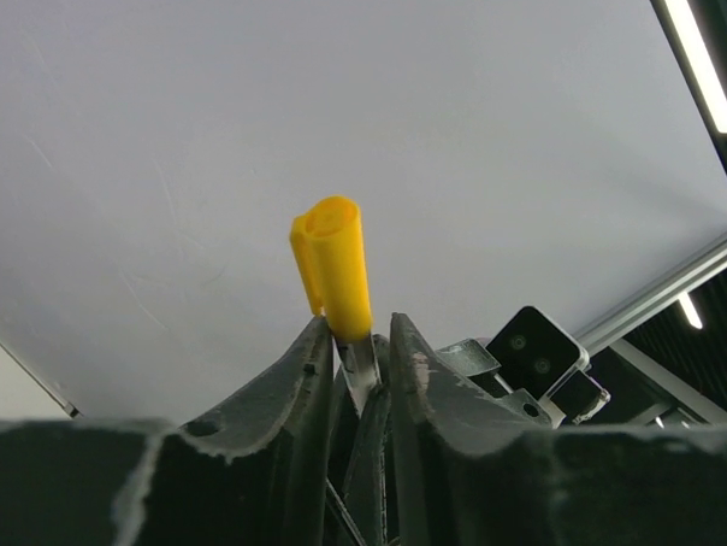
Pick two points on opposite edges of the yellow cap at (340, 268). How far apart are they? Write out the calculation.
Real size ~ 1.4 cm
Opposite edges: (301, 273), (366, 266)
Apparent size = sqrt((366 - 301)**2 + (273 - 266)**2) = 65 px
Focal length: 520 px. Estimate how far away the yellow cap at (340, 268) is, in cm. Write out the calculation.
Depth = focal length * real size / apparent size = 520 * 1.4 / 65 = 11.2 cm
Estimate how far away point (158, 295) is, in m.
0.708
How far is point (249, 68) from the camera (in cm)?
64.7
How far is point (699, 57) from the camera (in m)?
2.207
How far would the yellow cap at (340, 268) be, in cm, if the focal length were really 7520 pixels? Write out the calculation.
Depth = focal length * real size / apparent size = 7520 * 1.4 / 65 = 162.0 cm
